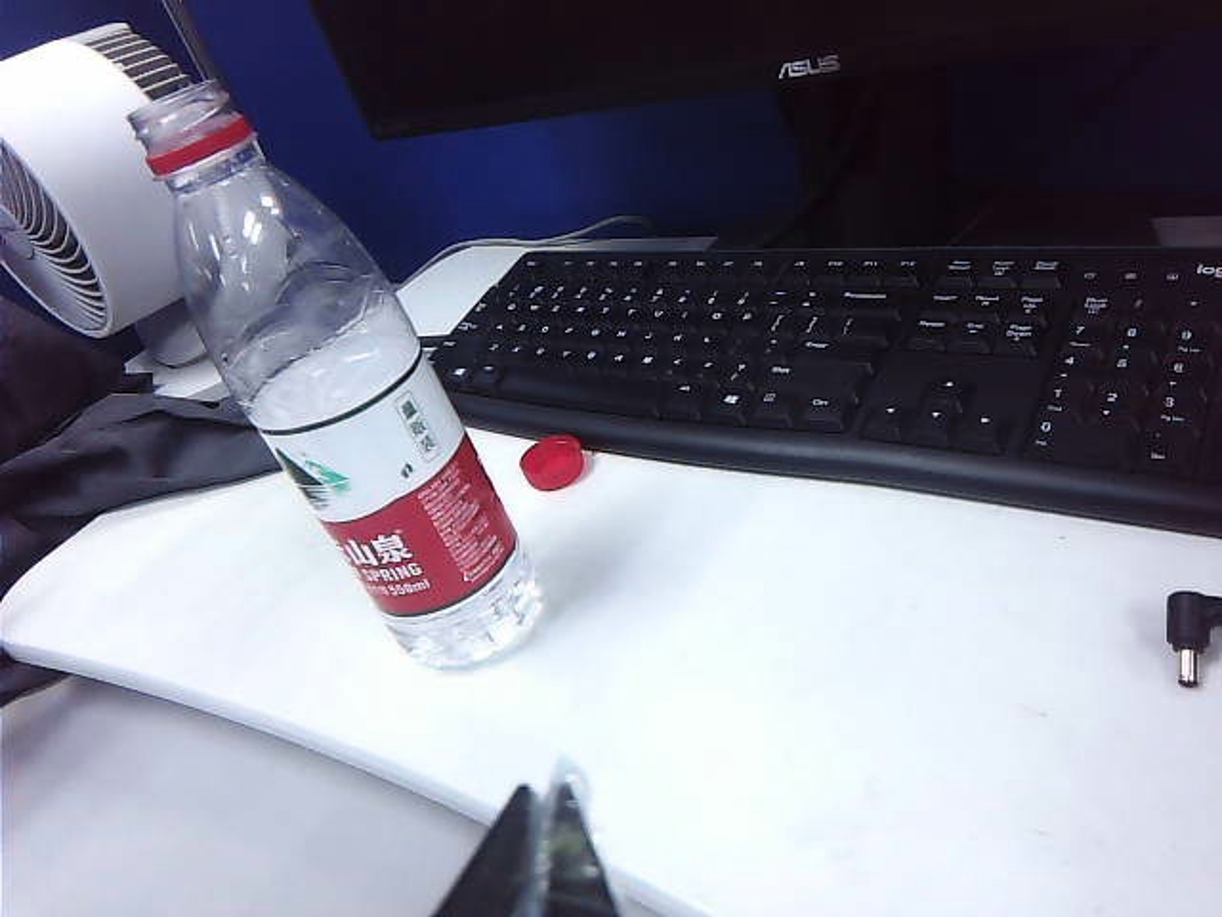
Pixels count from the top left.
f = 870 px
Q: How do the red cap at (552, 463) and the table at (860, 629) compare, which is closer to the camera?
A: The table is closest.
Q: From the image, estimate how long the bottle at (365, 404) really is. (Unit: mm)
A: About 225 mm, I think.
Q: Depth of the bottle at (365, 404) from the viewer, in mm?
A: That's 283 mm.
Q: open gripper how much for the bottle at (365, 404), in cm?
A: roughly 6.0 cm
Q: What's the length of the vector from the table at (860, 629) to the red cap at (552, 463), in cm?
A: About 18.7 cm, straight-line.
